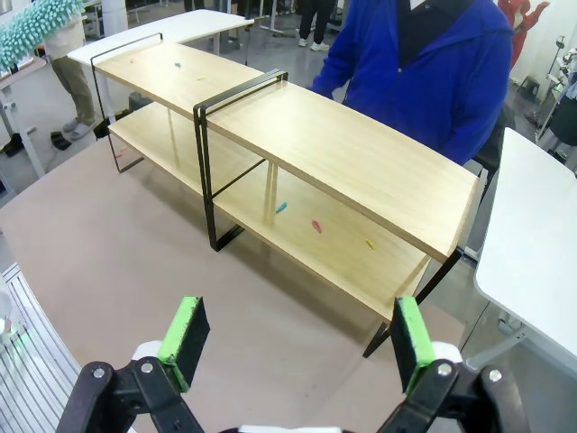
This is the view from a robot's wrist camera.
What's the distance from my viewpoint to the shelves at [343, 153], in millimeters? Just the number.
447
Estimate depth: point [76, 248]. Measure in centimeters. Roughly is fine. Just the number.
68
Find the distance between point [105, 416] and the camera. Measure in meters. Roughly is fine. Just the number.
0.07
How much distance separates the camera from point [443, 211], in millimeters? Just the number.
396
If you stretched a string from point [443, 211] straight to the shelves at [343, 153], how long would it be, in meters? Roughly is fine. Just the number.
0.16
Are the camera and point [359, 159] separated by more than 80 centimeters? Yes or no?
no
